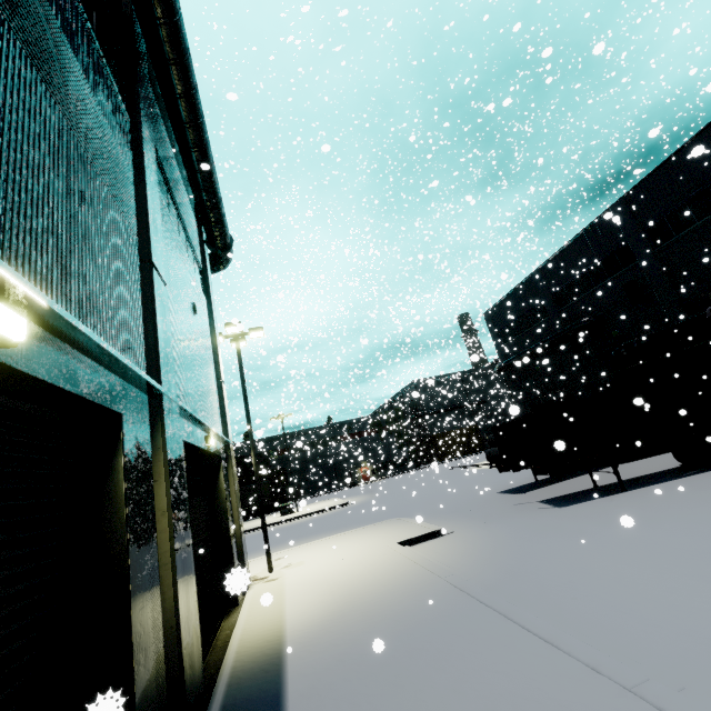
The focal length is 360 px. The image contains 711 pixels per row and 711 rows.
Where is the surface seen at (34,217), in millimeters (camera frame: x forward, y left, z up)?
(3426, 3089, 1333)

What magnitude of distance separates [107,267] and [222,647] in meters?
8.49

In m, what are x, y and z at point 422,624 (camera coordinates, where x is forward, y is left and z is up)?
(6.58, -1.24, -4.98)

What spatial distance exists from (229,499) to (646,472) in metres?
17.8

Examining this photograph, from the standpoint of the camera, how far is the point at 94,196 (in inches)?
196

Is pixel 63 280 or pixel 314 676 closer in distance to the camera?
pixel 63 280

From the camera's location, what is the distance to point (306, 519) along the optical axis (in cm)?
3008

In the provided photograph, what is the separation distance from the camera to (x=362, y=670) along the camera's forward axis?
18.3 ft

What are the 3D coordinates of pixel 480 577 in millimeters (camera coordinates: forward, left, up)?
(8836, -3106, -5509)

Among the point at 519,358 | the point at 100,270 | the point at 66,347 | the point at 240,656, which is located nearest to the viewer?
the point at 66,347

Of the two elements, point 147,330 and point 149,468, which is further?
point 147,330

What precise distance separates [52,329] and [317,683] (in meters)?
6.22

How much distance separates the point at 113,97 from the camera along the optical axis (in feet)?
21.8

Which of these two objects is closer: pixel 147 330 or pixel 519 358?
pixel 147 330

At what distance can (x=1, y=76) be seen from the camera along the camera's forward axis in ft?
10.7

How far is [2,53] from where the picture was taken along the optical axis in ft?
11.0

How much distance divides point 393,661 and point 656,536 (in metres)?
7.45

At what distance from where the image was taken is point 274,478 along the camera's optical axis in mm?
48688

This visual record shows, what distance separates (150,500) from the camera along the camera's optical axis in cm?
515

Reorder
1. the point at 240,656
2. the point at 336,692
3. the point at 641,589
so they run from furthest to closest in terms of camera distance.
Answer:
the point at 240,656 → the point at 641,589 → the point at 336,692

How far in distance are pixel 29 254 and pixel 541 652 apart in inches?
304

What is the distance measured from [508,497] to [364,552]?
9.09 meters

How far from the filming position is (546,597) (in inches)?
278
